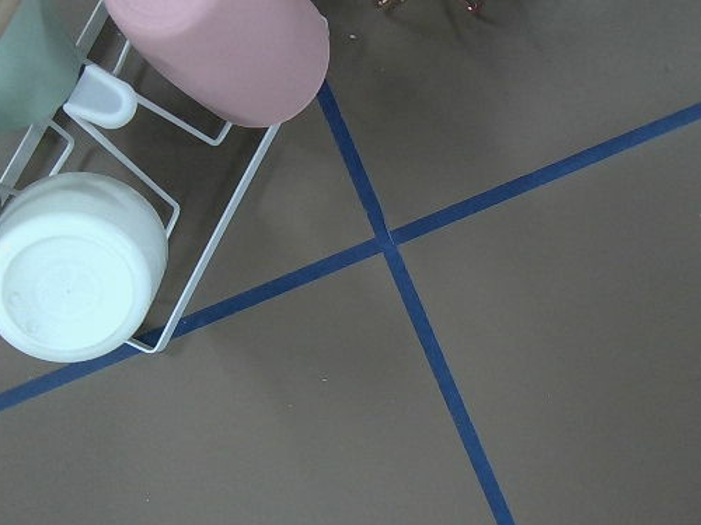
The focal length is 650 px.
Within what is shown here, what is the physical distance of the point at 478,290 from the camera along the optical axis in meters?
0.399

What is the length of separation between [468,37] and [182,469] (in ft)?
1.054

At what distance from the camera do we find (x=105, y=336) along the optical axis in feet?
0.836

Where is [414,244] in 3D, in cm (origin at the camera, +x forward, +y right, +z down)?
(40.3, 4.0, -1.1)

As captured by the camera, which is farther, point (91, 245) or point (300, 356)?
point (300, 356)

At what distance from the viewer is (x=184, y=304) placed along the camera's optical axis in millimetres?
406

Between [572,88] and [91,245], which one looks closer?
[91,245]

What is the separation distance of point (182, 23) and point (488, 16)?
0.737 ft

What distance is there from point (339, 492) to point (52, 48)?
0.941 feet

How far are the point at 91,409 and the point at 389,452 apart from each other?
0.600 ft

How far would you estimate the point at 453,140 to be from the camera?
1.334 feet

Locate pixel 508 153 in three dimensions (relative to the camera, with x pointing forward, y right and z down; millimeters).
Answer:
(404, 99, -68)

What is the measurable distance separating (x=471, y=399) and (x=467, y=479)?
0.048 metres

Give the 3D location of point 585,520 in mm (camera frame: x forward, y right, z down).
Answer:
(387, 143, 157)

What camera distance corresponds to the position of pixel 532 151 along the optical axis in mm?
404

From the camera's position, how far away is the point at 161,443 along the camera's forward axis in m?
0.402

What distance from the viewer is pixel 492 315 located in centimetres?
39.8

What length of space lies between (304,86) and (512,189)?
0.148 metres

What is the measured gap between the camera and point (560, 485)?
38.9 centimetres

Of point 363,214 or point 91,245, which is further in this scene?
point 363,214

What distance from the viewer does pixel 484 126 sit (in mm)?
406
